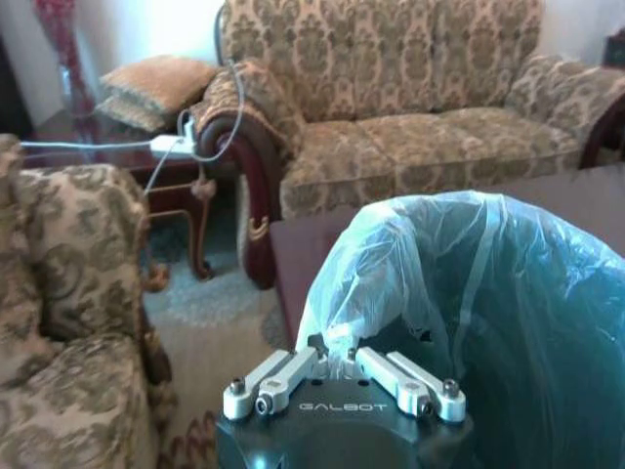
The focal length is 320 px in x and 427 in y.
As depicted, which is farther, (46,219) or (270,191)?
(270,191)

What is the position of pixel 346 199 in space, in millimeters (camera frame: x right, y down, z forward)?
(125, -125, 1411)

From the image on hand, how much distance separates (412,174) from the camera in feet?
4.774

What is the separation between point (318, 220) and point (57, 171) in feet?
2.326

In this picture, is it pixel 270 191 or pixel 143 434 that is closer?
pixel 143 434

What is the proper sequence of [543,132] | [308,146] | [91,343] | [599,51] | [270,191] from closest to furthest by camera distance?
[91,343] → [270,191] → [308,146] → [543,132] → [599,51]

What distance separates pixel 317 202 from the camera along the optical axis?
1.380 meters

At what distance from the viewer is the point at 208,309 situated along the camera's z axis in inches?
58.33

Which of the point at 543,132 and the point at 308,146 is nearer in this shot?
the point at 308,146

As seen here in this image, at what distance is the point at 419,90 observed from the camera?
76.51 inches

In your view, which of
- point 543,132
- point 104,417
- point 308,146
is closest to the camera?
point 104,417

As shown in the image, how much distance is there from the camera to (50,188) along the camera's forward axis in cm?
76.3

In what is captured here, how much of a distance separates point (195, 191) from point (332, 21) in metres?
1.052

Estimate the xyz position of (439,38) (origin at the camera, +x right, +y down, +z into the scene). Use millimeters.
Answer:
(742, -907, 1927)

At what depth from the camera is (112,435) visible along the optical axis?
602 mm

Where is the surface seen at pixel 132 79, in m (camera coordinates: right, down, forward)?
(-0.878, -0.558, 1.490)

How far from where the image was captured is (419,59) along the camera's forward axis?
191.4 cm

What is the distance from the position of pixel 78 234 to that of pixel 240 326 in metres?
0.749

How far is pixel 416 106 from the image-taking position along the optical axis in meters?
1.955

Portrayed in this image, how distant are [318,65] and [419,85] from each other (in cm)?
63.6

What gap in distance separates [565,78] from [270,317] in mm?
1936

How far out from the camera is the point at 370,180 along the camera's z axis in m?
1.414

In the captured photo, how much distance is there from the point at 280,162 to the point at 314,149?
0.595 ft
